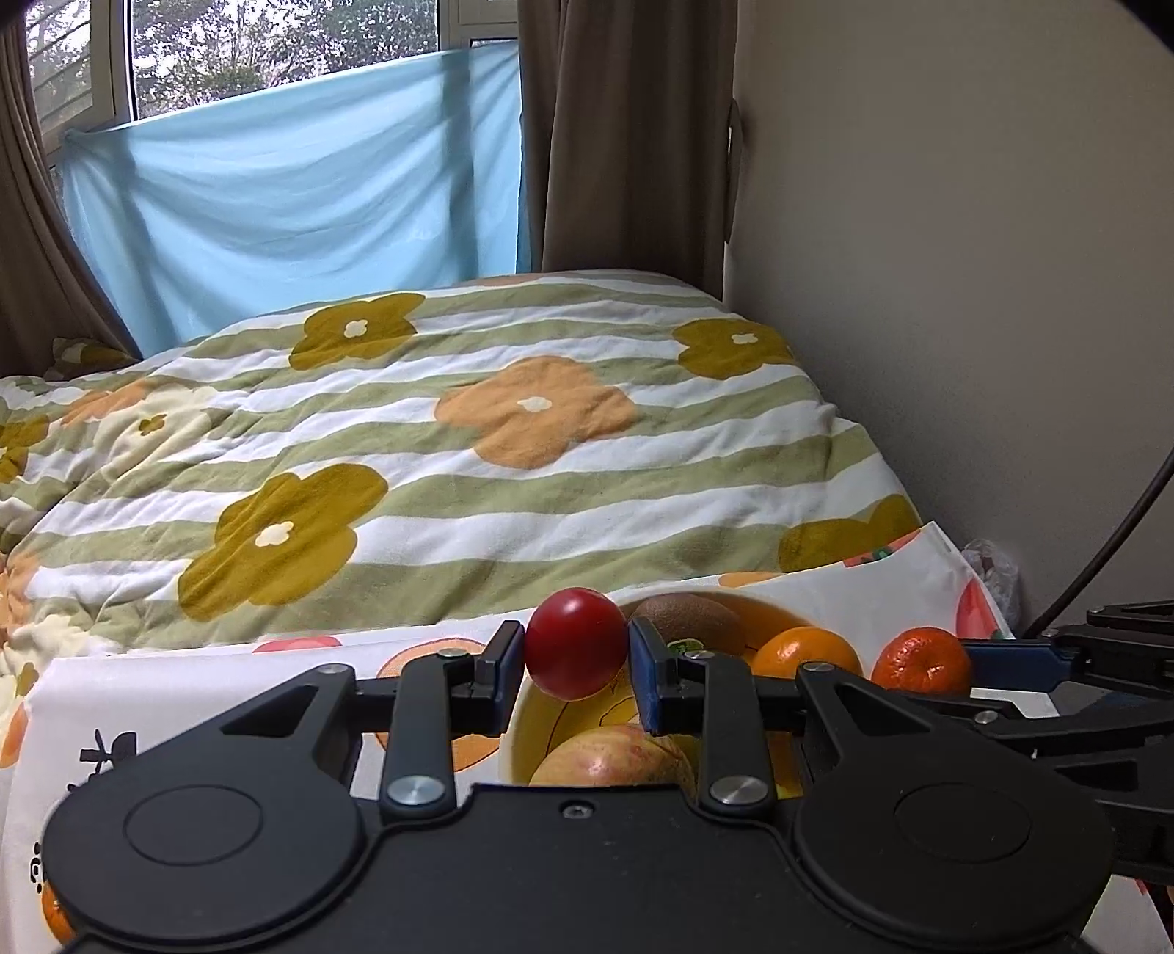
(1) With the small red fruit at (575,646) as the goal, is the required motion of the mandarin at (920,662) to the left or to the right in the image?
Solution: left
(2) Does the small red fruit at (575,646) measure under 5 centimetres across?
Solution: yes
